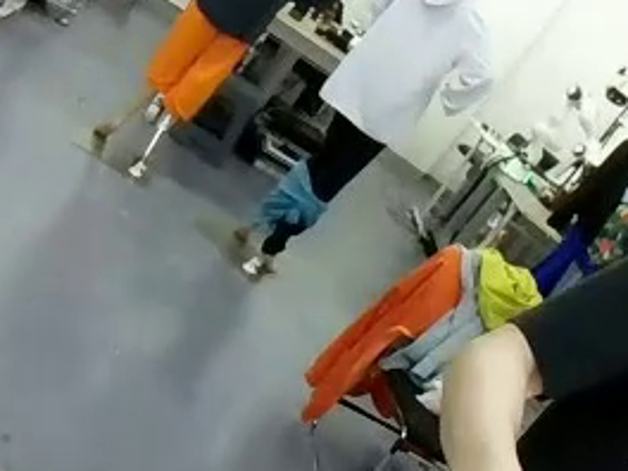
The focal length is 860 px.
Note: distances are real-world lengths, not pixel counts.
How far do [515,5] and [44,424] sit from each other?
17.283 ft

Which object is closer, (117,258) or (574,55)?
(117,258)

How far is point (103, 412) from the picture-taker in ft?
7.49

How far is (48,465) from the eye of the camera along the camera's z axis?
1.99 meters

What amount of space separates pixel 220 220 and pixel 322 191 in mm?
546

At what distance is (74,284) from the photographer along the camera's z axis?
272.3 centimetres

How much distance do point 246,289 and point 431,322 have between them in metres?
1.07

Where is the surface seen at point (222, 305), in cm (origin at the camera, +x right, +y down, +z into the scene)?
(-34.3, 26.2, 322.5)

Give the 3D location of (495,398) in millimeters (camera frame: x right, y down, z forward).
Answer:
(143, 123, 653)

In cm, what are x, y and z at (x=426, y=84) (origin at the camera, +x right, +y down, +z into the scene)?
(44.2, -58.7, 329.5)

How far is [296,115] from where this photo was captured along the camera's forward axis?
5005mm

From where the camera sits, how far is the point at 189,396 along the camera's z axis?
8.592 feet

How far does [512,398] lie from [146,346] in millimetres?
2140

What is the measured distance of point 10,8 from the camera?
4228mm

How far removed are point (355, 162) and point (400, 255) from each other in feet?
5.33

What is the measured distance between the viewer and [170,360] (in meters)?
2.72

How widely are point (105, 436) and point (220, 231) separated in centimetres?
160.2

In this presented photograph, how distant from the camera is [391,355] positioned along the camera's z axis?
2.67 metres

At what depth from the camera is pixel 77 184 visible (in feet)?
10.77
